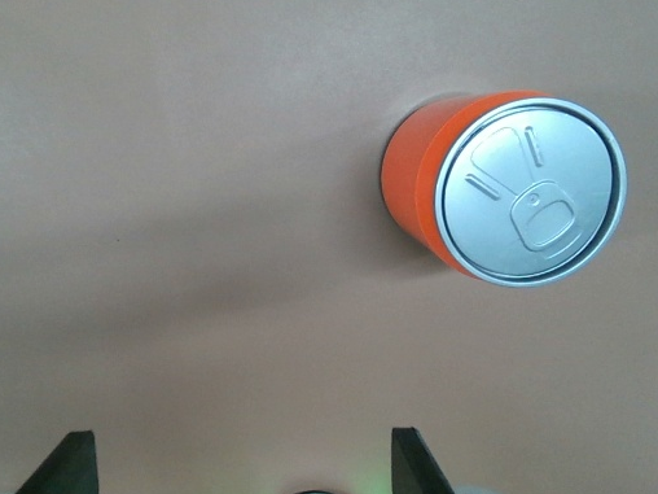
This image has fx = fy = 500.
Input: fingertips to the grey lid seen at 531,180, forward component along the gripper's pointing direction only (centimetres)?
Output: 27.1 centimetres.
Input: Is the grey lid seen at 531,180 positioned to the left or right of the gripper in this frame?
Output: Right.
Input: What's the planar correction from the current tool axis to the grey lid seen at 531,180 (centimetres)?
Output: Right: 23.0 centimetres; up: 9.1 centimetres.
